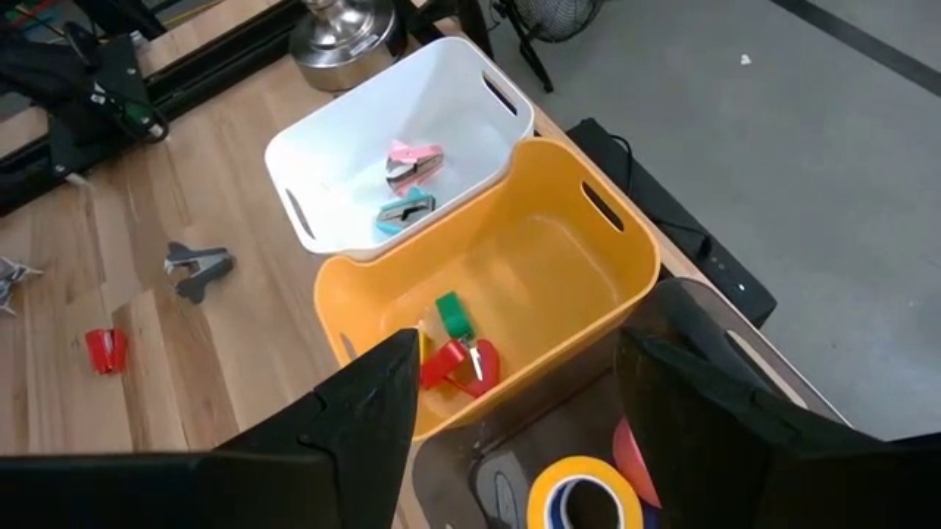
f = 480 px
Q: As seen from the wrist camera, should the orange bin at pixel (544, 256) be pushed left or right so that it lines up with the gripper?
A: left
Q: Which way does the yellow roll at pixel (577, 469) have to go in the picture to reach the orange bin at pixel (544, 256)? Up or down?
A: up
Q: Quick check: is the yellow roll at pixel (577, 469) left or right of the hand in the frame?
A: right
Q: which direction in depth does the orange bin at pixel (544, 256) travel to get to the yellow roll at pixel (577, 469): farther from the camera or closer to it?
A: closer
